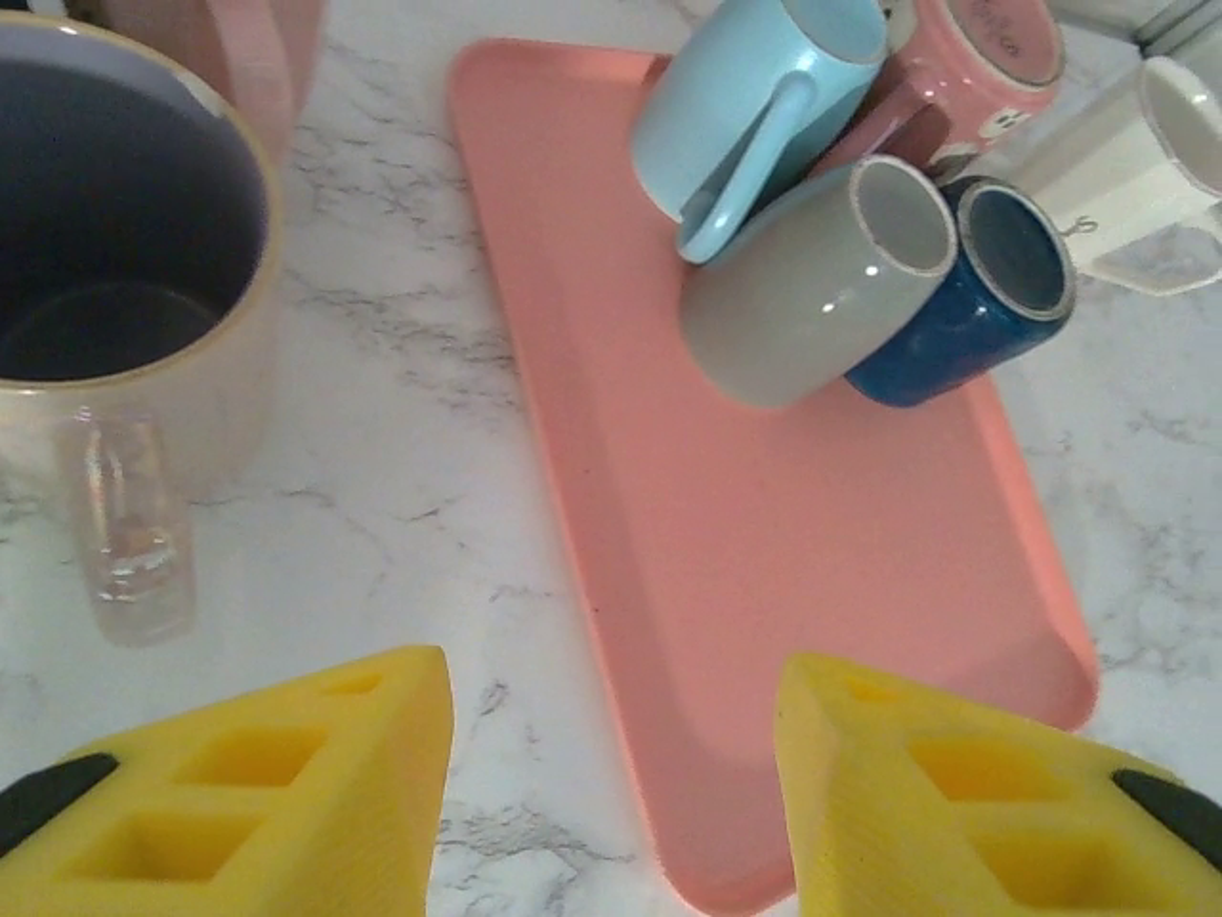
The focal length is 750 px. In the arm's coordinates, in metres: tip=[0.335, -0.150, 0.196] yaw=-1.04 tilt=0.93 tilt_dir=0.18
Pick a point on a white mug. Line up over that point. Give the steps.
White mug: pixel (1131, 170)
Where the gripper would land: (392, 704)
Gap right in the image ≈ 0.329 m
Gap up in the image ≈ 0.265 m
Image right, in the arm's axes = (cos(yaw), sin(yaw)) = (cos(-1.04), sin(-1.04)) = (0.506, -0.862)
Image up, in the arm's axes = (-sin(yaw), cos(yaw)) = (0.862, 0.506)
Move = gap right · image right + gap up · image up = 0.329 · (0.506, -0.862) + 0.265 · (0.862, 0.506) = (0.395, -0.150) m
New position = tip + move = (0.335, -0.150) + (0.395, -0.150) = (0.730, -0.300) m
Distance to move = √(0.395² + (-0.150)²) = 0.423 m
Lined up to begin with (within 0.02 m)? 0.423 ≥ 0.02, so no
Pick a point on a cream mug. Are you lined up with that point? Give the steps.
Cream mug: pixel (138, 190)
Where the gripper would land: (392, 704)
Gap right in the image ≈ -0.092 m
Gap up in the image ≈ 0.128 m
Image right, in the arm's axes = (cos(yaw), sin(yaw)) = (cos(-1.04), sin(-1.04)) = (0.506, -0.862)
Image up, in the arm's axes = (-sin(yaw), cos(yaw)) = (0.862, 0.506)
Move = gap right · image right + gap up · image up = -0.092 · (0.506, -0.862) + 0.128 · (0.862, 0.506) = (0.064, 0.144) m
New position = tip + move = (0.335, -0.150) + (0.064, 0.144) = (0.399, -0.006) m
Distance to move = √(0.064² + 0.144²) = 0.158 m
Lined up (within 0.02 m)? 0.158 ≥ 0.02, so no
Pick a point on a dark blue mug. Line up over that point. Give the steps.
Dark blue mug: pixel (1007, 295)
Where the gripper would land: (392, 704)
Gap right in the image ≈ 0.226 m
Gap up in the image ≈ 0.169 m
Image right, in the arm's axes = (cos(yaw), sin(yaw)) = (cos(-1.04), sin(-1.04)) = (0.506, -0.862)
Image up, in the arm's axes = (-sin(yaw), cos(yaw)) = (0.862, 0.506)
Move = gap right · image right + gap up · image up = 0.226 · (0.506, -0.862) + 0.169 · (0.862, 0.506) = (0.260, -0.109) m
New position = tip + move = (0.335, -0.150) + (0.260, -0.109) = (0.595, -0.259) m
Distance to move = √(0.260² + (-0.109)²) = 0.282 m
Lined up to begin with (within 0.02 m)? 0.282 ≥ 0.02, so no
